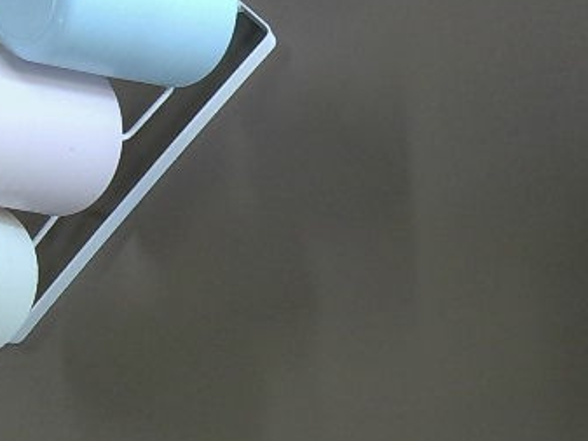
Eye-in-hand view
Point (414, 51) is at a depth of 0.448 m.
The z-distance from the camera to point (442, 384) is 0.411 m.
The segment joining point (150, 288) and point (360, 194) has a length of 0.127 m.
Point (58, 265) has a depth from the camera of 0.466 m.
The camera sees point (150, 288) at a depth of 0.454 m.
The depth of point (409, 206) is 0.432 m.
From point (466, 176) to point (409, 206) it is 0.034 m.
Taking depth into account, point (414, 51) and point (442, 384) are 0.180 m apart.
